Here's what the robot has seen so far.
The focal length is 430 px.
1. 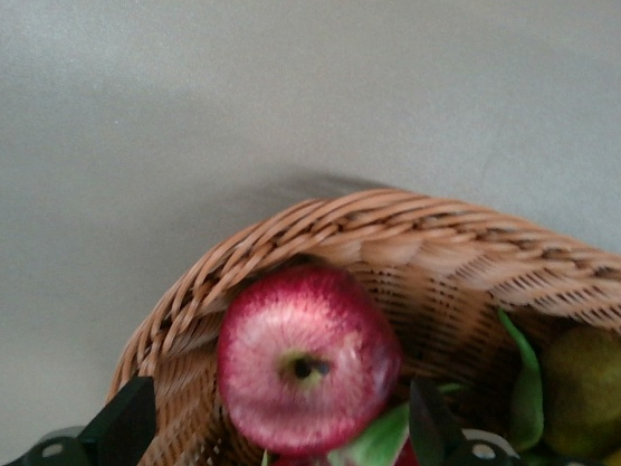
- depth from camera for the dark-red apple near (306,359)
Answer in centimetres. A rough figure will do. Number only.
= 15
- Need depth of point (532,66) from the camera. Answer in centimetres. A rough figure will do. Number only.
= 22
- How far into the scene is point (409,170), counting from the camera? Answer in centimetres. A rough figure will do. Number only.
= 23
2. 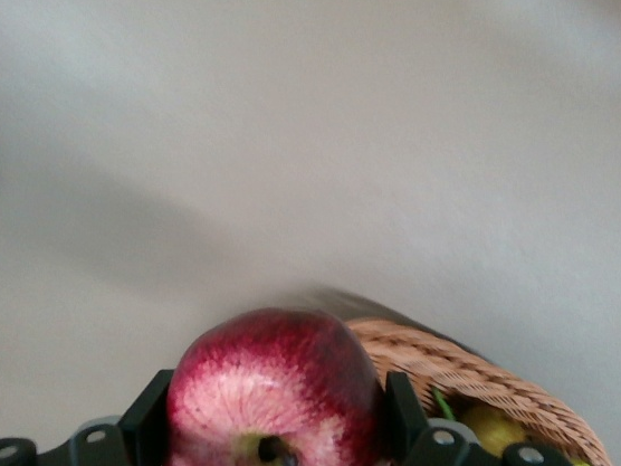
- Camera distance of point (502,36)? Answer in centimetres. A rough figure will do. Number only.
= 34
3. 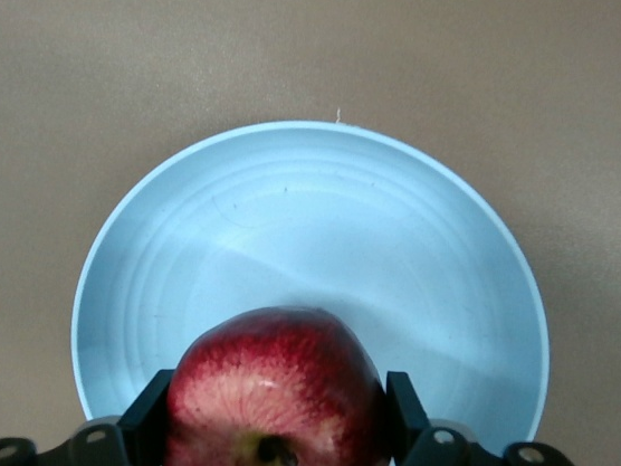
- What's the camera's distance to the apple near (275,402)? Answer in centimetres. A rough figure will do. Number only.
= 11
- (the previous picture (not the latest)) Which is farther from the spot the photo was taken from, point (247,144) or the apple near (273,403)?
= point (247,144)
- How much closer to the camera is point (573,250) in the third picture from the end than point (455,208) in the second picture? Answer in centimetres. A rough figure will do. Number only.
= 18
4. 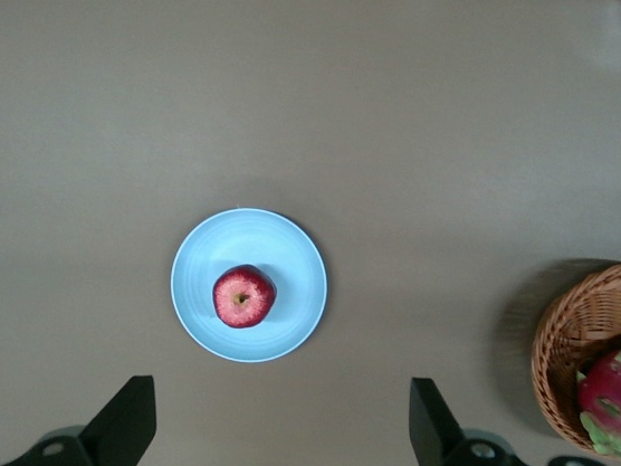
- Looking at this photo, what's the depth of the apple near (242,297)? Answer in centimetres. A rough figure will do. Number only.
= 49
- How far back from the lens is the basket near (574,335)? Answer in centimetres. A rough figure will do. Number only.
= 56
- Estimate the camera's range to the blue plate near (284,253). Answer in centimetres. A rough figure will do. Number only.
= 56
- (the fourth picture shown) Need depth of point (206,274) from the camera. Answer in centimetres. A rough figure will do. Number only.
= 57
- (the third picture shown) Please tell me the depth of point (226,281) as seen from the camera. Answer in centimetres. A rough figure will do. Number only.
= 20
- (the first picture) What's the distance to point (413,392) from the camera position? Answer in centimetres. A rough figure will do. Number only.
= 14
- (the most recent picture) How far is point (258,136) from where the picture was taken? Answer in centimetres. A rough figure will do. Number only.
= 56
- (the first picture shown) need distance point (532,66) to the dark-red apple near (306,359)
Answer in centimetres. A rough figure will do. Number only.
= 18
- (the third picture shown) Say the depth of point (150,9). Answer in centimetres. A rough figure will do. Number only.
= 19
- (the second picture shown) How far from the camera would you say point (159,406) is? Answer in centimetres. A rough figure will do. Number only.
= 13
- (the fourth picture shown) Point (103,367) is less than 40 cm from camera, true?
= no
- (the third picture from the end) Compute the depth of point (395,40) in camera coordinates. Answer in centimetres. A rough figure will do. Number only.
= 33
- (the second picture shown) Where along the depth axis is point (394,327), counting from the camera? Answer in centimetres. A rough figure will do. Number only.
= 29
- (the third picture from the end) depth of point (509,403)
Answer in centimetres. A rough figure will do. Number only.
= 33
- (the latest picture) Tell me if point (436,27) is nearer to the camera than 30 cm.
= no
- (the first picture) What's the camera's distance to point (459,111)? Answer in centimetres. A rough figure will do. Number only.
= 22
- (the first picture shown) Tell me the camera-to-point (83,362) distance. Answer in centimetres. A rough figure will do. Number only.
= 25
